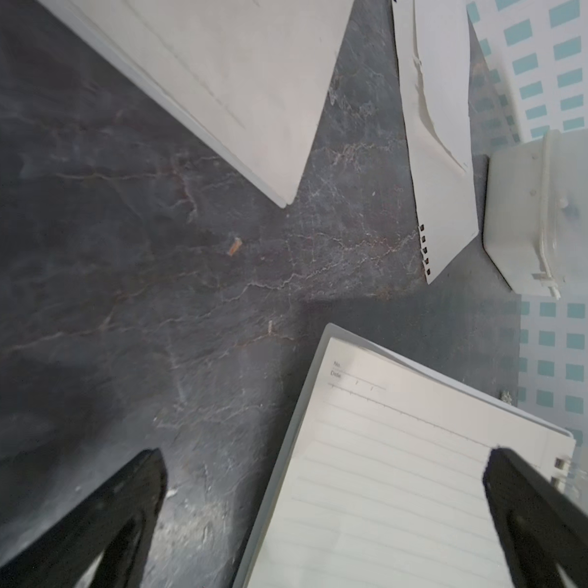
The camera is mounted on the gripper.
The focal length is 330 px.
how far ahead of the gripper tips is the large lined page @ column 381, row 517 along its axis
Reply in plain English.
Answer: Along the tool axis, the large lined page @ column 381, row 517 sits beyond the tool tip by 1.3 inches.
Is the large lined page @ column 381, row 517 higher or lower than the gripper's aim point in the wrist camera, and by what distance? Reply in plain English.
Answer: The up/down offset of the large lined page @ column 381, row 517 from the tool axis, in the tool frame, is 3.1 inches down.
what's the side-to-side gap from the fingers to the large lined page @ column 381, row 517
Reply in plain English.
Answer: Laterally, the large lined page @ column 381, row 517 lies away from the gripper tips by 1.2 inches right.
